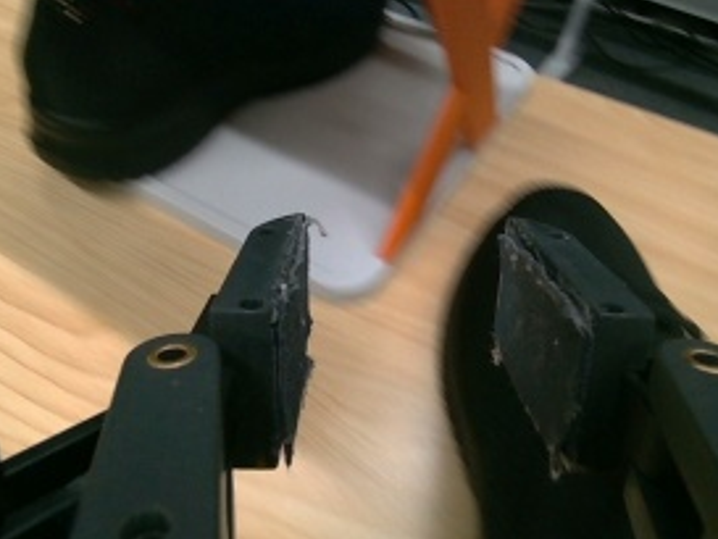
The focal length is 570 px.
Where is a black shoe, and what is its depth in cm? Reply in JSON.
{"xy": [145, 61], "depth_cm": 29.4}
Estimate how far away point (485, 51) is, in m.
0.274
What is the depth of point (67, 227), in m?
0.311
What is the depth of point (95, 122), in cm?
29.0
